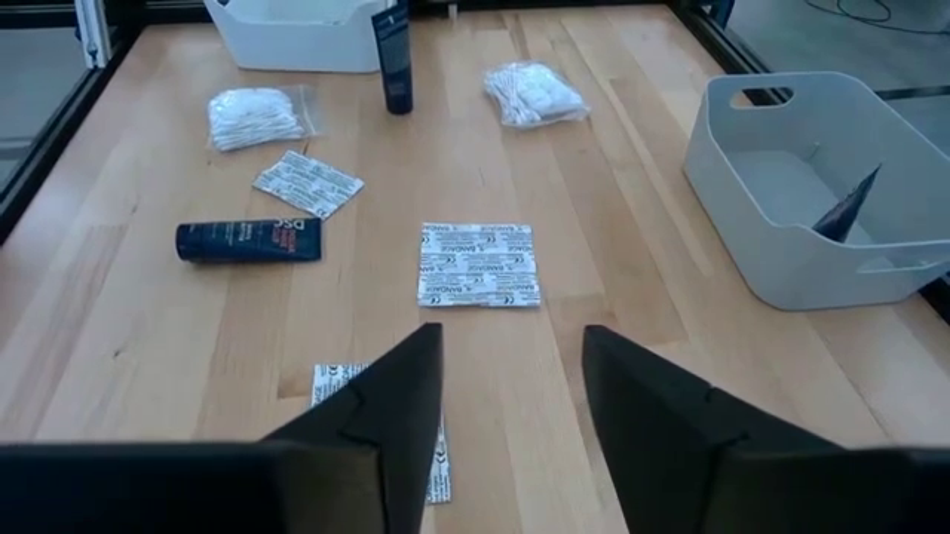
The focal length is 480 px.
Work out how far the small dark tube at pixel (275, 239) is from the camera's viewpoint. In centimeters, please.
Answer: 37.4
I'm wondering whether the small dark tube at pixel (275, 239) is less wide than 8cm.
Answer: yep
